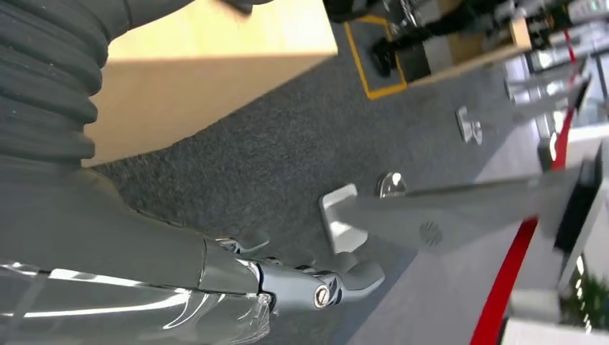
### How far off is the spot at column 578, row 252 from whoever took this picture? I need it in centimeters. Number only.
79.4

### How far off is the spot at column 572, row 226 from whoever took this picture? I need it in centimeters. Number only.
84.5

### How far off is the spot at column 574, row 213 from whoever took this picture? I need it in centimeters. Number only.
83.7

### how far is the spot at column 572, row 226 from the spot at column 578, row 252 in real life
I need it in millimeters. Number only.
82

